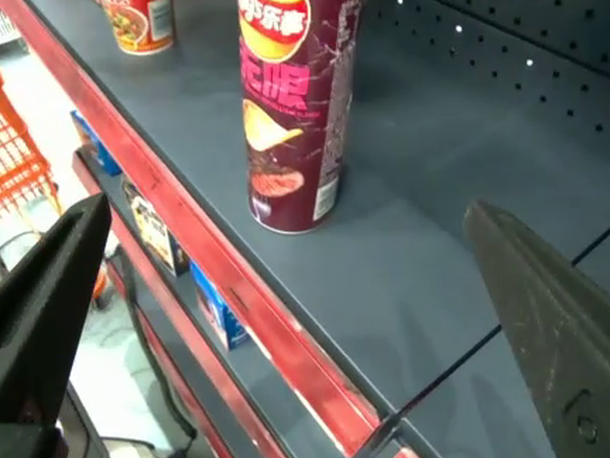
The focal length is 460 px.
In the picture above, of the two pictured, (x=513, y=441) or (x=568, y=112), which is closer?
(x=513, y=441)

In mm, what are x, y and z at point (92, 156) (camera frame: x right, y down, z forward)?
(-470, -162, 982)

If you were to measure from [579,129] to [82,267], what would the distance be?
42.1 centimetres

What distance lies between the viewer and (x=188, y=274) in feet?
2.554

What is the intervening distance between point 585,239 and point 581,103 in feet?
0.397

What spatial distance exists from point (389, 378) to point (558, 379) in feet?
0.649

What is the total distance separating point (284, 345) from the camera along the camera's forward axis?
311mm

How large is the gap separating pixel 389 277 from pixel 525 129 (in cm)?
20.1

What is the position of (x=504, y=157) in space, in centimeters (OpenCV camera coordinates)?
(16.2, -5.8, 39.3)

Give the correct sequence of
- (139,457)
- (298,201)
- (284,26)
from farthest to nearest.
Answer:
(139,457) → (298,201) → (284,26)

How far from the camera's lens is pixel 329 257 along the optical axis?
1.080 feet

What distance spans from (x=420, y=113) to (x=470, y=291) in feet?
0.597

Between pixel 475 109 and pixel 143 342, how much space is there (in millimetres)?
1235

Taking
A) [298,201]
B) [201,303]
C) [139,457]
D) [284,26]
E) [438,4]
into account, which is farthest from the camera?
[139,457]

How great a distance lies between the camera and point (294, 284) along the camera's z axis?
1.033 feet

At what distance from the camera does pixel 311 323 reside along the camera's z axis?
0.301 meters

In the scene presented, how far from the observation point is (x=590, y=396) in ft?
0.266

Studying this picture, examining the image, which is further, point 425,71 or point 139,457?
point 139,457

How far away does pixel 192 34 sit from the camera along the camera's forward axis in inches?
20.36

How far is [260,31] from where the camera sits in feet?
0.729

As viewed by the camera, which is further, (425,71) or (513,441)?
(425,71)

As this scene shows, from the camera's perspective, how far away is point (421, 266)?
32.7 cm

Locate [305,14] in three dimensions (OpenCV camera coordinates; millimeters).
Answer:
(0, -96, 207)
